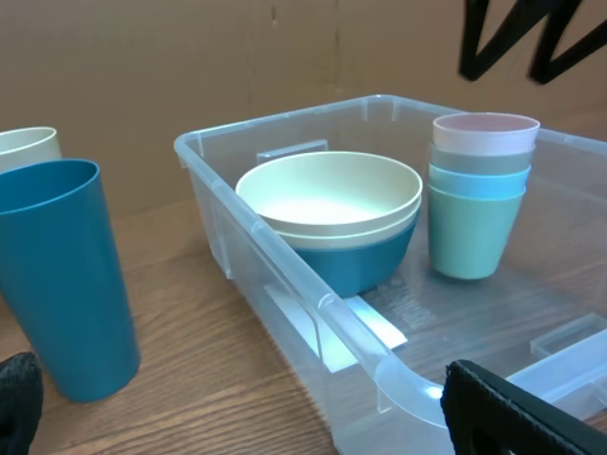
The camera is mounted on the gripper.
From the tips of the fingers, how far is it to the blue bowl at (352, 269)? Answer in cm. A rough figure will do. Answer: ~26 centimeters.
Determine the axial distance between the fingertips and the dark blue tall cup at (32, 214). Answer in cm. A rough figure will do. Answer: ~14 centimeters.
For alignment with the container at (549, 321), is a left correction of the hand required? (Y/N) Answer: N.
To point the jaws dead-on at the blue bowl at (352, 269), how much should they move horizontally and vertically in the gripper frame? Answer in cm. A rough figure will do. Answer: Right by 9 centimeters, then down by 11 centimeters.
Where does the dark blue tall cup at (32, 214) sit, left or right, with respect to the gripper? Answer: Left.
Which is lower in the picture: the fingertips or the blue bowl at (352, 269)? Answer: The fingertips.
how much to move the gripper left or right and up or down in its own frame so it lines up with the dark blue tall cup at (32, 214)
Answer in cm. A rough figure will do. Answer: Left by 12 centimeters, then down by 2 centimeters.
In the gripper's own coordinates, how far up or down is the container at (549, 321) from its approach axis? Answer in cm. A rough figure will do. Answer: Down by 14 centimeters.
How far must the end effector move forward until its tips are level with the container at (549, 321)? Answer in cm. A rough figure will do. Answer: ~19 centimeters.
